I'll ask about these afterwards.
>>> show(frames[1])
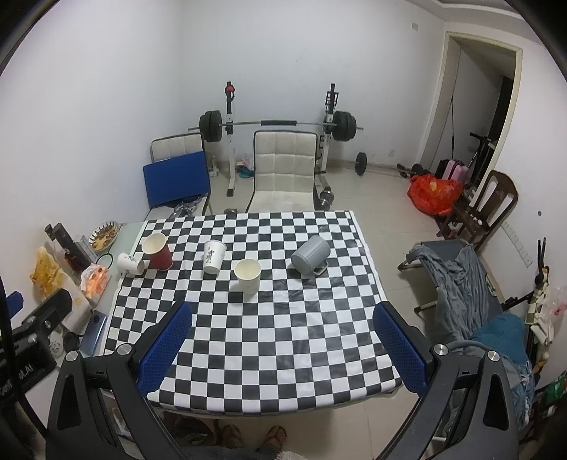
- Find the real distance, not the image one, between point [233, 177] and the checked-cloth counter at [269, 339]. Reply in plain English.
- The distance from point [233, 177] to the checked-cloth counter at [269, 339] is 2054 millimetres.
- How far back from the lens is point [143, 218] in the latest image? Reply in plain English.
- The picture puts point [143, 218] in the latest image at a depth of 1256 millimetres.
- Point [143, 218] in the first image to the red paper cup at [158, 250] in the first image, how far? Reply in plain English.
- Point [143, 218] in the first image and the red paper cup at [158, 250] in the first image are 887 millimetres apart.
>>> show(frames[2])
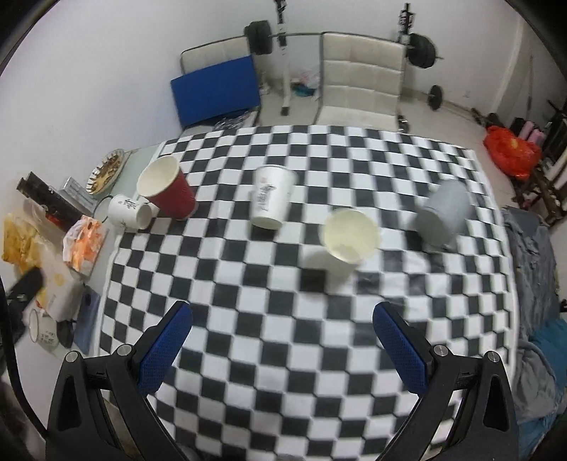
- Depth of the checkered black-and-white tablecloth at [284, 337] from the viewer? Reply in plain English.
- In camera coordinates, the checkered black-and-white tablecloth at [284, 337] has a depth of 296 millimetres.
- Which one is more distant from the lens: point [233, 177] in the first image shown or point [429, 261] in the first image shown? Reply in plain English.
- Comparing point [233, 177] in the first image shown with point [429, 261] in the first image shown, the object at greater depth is point [233, 177] in the first image shown.
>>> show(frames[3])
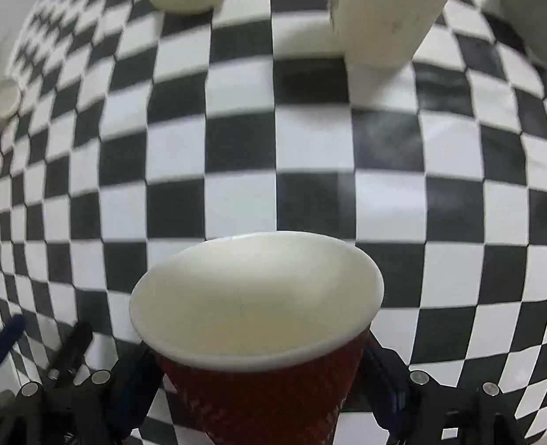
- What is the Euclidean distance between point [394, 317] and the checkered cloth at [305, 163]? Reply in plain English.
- Between point [394, 317] and the checkered cloth at [305, 163], the distance is 110 millimetres.
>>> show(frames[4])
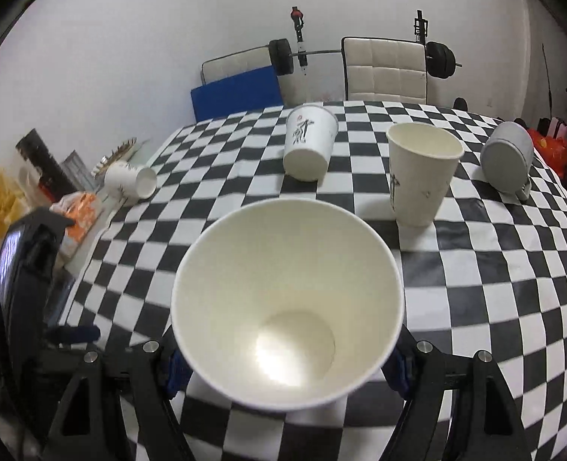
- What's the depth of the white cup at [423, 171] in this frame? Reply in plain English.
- The camera sees the white cup at [423, 171] at a depth of 150 millimetres.
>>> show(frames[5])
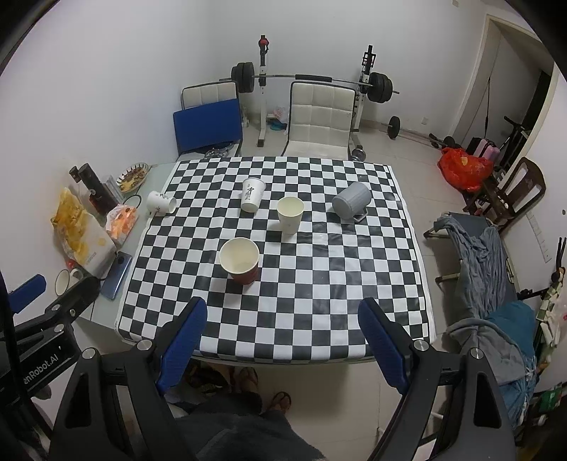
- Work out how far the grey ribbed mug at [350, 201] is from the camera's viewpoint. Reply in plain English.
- The grey ribbed mug at [350, 201] has a depth from the camera of 596 millimetres.
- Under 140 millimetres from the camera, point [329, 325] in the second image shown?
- no
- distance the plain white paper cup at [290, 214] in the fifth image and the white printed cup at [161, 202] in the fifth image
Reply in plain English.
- Straight-line distance, the plain white paper cup at [290, 214] in the fifth image to the white printed cup at [161, 202] in the fifth image: 419 millimetres.
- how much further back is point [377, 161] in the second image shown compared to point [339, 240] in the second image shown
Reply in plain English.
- Measured from the camera, point [377, 161] in the second image shown sits behind point [339, 240] in the second image shown by 151 millimetres.
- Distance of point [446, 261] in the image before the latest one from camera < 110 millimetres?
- no
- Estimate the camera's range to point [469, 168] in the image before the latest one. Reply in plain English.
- The distance from the camera to point [469, 168] in the image before the latest one is 234 millimetres.
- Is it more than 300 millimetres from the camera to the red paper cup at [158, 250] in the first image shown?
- yes
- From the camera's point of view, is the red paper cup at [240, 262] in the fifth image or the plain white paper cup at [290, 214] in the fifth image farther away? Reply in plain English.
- Looking at the plain white paper cup at [290, 214] in the fifth image and the red paper cup at [240, 262] in the fifth image, the one further back is the plain white paper cup.
